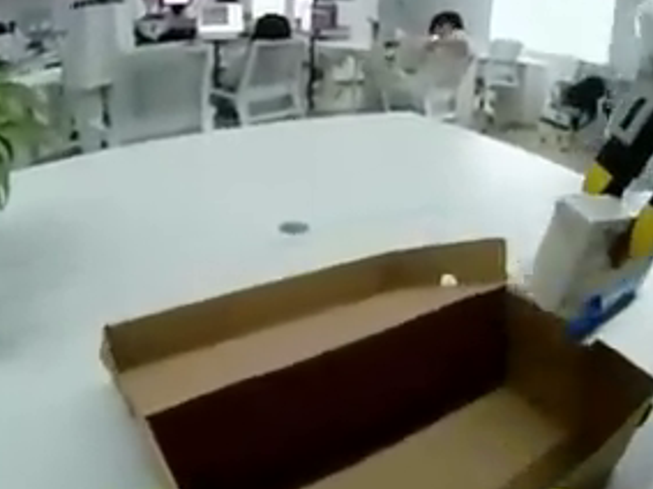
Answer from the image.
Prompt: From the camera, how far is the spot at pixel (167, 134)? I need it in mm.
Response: 2166

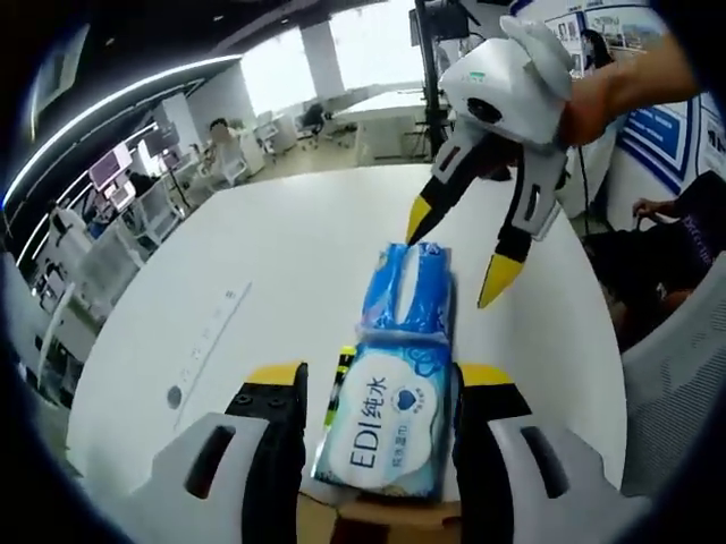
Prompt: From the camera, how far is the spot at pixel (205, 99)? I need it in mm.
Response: 3753

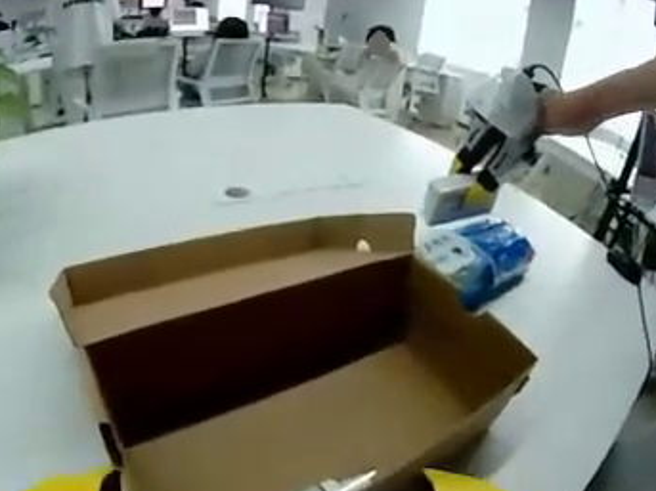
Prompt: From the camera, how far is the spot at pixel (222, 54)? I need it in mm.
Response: 2484

